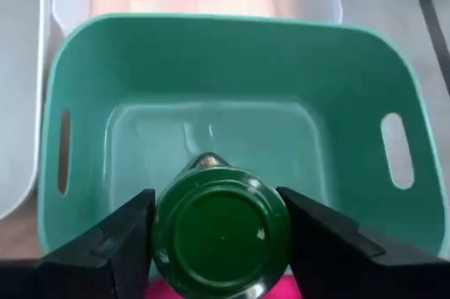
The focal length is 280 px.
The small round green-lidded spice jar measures 0.045 m across.
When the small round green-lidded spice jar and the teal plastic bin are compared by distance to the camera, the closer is the small round green-lidded spice jar.
